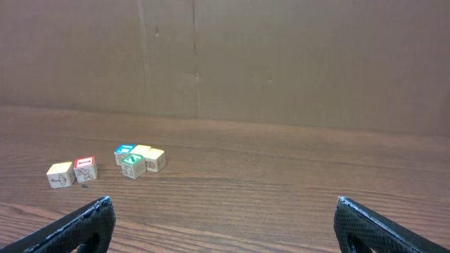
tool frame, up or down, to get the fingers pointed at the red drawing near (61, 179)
Go down.
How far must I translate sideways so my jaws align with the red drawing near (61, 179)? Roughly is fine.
About 27 cm left.
